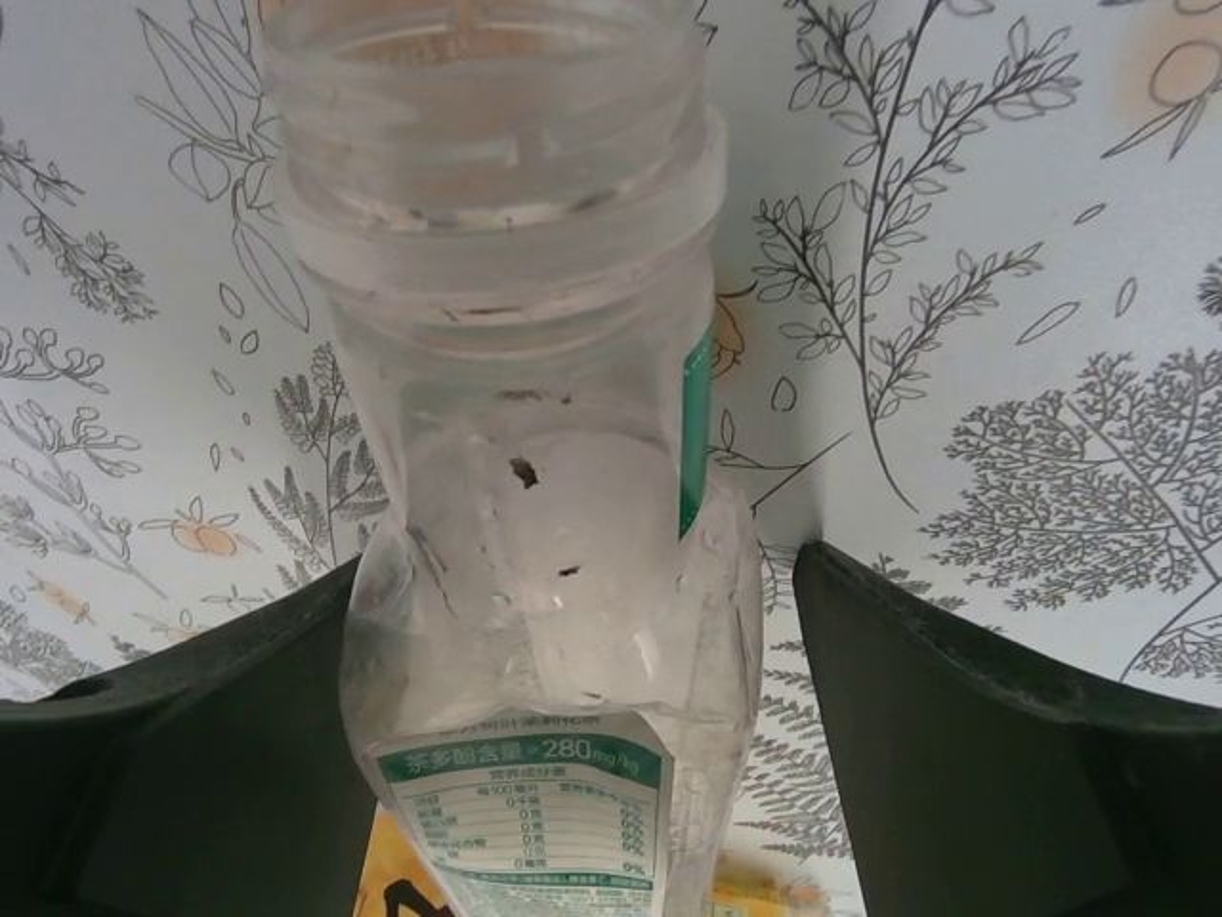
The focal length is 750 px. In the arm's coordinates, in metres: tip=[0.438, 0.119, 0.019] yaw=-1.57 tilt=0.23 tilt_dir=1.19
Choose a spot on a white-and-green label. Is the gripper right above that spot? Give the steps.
White-and-green label: pixel (531, 812)
Where the gripper would land: (605, 552)
Gap right in the image: about 0.000 m
Gap up in the image: about 0.000 m
Image right, in the arm's axes = (cos(yaw), sin(yaw)) = (cos(-1.57), sin(-1.57)) = (0.001, -1.000)
Image up, in the arm's axes = (-sin(yaw), cos(yaw)) = (1.000, 0.001)
Move = gap right * image right + gap up * image up = 0.000 * (0.001, -1.000) + 0.000 * (1.000, 0.001) = (0.000, 0.000) m
New position = tip + move = (0.438, 0.119) + (0.000, 0.000) = (0.438, 0.119) m
Distance to move = sqrt(0.000^2 + 0.000^2) = 0.000 m
Lined up (within 0.02 m)? 0.000 < 0.02, so yes
